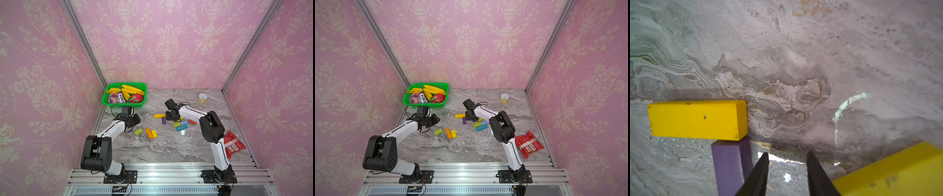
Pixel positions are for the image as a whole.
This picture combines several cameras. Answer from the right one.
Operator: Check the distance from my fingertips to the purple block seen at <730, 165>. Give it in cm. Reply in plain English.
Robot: The distance separating the purple block seen at <730, 165> from the fingertips is 5.0 cm.
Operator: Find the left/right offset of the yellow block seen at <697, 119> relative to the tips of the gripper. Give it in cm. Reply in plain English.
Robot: To line the gripper up with the yellow block seen at <697, 119>, it needs to move 7.7 cm to the left.
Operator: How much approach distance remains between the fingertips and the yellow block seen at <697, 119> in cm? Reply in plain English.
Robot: To be level with the yellow block seen at <697, 119>, the gripper must still advance 1.3 cm.
